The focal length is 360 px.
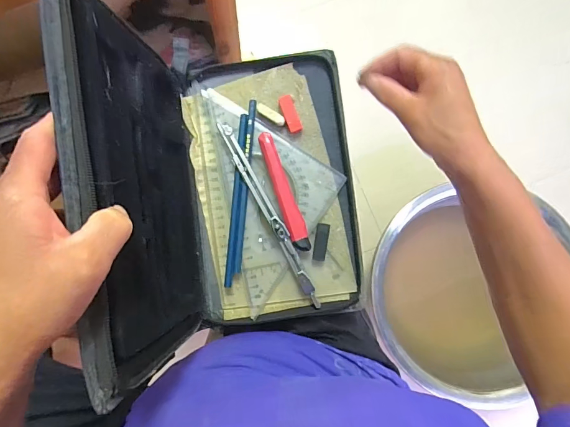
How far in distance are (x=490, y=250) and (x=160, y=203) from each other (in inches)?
10.83

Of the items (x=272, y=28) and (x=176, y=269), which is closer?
(x=176, y=269)

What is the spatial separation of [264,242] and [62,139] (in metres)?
0.211

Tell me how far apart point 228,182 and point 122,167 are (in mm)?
137

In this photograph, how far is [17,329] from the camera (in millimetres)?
162

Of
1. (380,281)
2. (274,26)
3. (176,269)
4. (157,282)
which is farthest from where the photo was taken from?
(274,26)

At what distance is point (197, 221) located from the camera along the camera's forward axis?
367mm

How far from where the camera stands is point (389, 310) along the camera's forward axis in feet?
2.697

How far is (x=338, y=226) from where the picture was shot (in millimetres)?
373

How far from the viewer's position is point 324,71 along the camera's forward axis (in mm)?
369

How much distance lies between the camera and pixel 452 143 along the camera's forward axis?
0.945 ft

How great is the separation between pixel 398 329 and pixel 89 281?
750 millimetres

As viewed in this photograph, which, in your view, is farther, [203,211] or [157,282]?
[203,211]

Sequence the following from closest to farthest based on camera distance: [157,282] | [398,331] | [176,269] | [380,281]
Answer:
1. [157,282]
2. [176,269]
3. [380,281]
4. [398,331]

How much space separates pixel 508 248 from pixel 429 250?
1.546 ft

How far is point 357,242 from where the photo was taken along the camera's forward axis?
14.71 inches

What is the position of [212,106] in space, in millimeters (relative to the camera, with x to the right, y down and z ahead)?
(-76, -112, 375)

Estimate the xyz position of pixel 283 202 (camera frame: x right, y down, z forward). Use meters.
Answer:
(-0.002, -0.011, 0.360)

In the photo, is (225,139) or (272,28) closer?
(225,139)

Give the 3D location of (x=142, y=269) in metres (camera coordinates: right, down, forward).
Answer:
(-0.100, 0.039, 0.249)

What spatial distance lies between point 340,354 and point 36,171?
30.5 centimetres

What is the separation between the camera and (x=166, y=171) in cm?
31.7

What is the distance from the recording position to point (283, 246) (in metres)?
0.361
